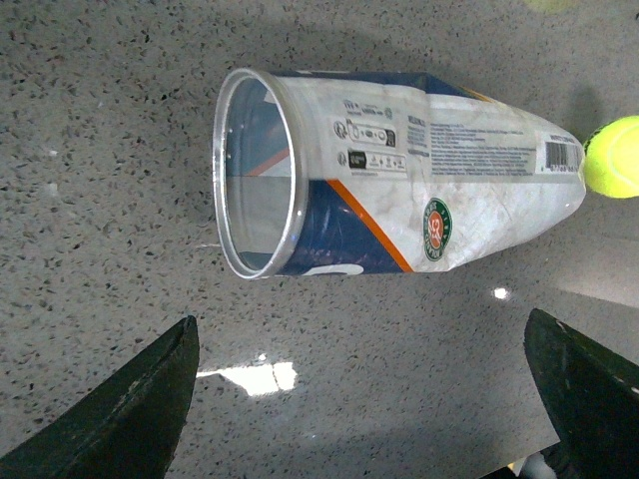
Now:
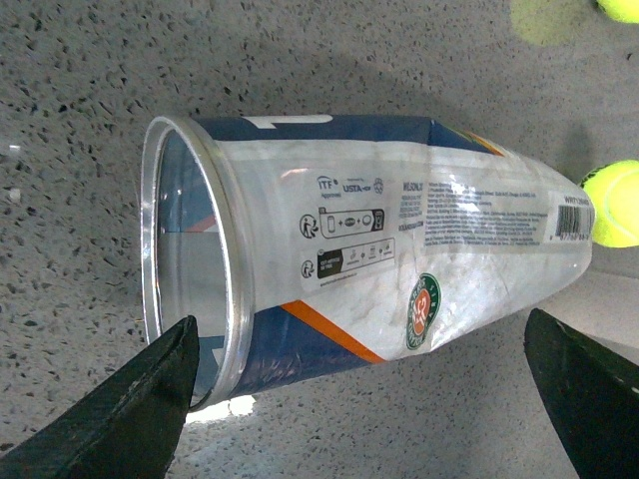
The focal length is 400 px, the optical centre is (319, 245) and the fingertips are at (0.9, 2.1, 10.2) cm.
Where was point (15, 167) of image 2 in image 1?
[136, 140]
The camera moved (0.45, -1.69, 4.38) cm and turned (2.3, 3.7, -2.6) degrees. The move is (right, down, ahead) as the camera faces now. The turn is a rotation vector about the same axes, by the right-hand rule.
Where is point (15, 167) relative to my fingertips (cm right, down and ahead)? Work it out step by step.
Same point in image 1: (136, 140)
Lens distortion: small
Without the rotation = (136, 140) rotated by (-2.3, -3.7, 2.6) degrees = (111, 145)
Shift in x = 111 − 15 = 96 px
Pixels from centre = 111 − 319 = -208 px
Depth = (focal length × move right − pixels from centre × move ahead) ÷ shift = (400 × 0.45 − (-208) × 4.38) ÷ 96 = (180 − (-911.04)) ÷ 96 = 1091.04 ÷ 96 = 11.4 cm
Right of the camera ≈ -8.8 cm
Down from the camera ≈ -2.3 cm
From the fingertips = (right, down, depth) − fingertips = (-8.8, -2.3, 11.4) − (0.9, 2.1, 10.2) = (-9.7, -4.4, 1.2) cm
Would closing now pinch that exact spot? no
